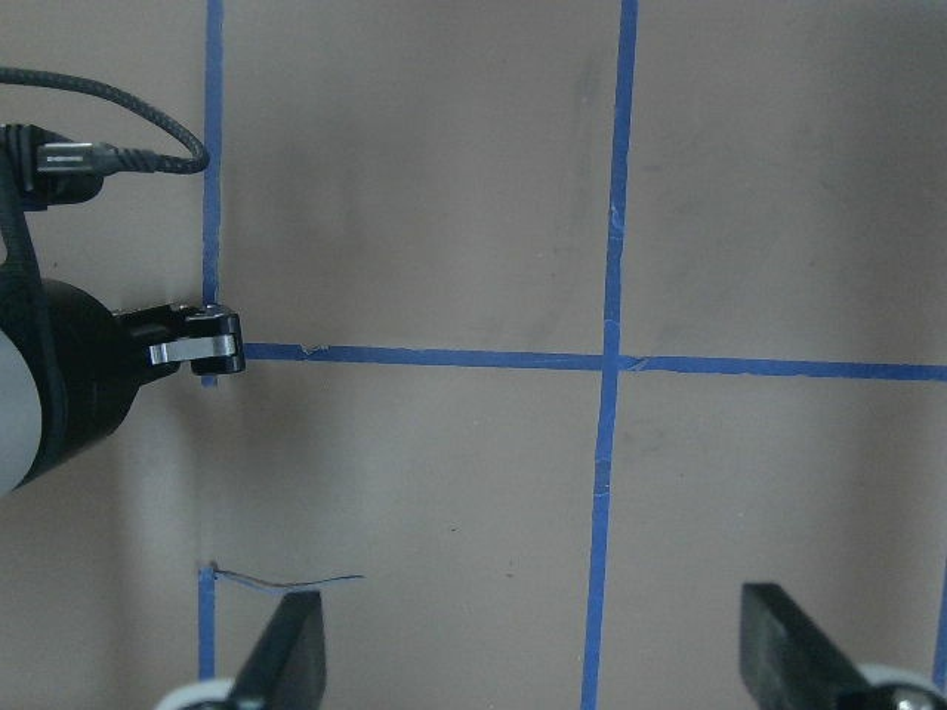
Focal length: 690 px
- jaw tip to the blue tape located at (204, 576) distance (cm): 34
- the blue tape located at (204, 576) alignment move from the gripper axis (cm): left 19; down 11
